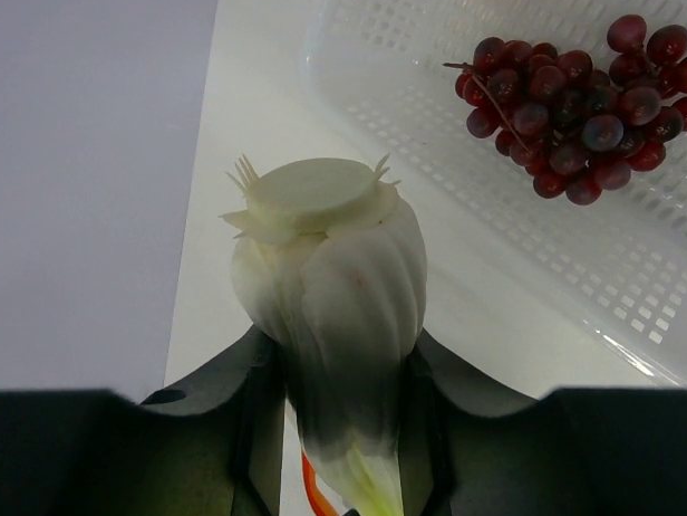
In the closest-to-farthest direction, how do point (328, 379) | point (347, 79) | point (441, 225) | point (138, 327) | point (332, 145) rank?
point (328, 379) → point (347, 79) → point (441, 225) → point (332, 145) → point (138, 327)

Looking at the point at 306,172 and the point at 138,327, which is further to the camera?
the point at 138,327

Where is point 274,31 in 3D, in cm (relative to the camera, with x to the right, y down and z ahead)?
(-7.2, -23.7, 45.7)

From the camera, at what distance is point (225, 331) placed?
681mm

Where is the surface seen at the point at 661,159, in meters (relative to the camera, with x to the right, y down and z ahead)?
(0.189, -0.059, 0.255)

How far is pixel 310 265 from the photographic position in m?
0.093

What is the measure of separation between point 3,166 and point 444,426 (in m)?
0.520

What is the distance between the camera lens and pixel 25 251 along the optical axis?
0.501m

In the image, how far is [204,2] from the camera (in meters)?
0.485

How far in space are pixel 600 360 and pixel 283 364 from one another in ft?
1.066

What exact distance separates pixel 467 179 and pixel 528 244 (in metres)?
0.061

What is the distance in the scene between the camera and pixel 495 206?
283 millimetres

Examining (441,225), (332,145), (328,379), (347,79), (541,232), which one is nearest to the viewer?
(328,379)

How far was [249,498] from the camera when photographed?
0.254 feet

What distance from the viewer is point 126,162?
0.531 metres

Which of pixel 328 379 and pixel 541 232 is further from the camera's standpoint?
pixel 541 232

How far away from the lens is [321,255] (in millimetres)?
93

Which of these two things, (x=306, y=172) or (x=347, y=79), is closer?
(x=306, y=172)

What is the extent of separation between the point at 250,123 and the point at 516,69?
0.333m

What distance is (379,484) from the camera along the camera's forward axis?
0.122 meters

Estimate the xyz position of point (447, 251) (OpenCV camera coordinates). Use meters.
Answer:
(0.096, -0.006, 0.402)

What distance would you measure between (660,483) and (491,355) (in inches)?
15.69

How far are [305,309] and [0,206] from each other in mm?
503
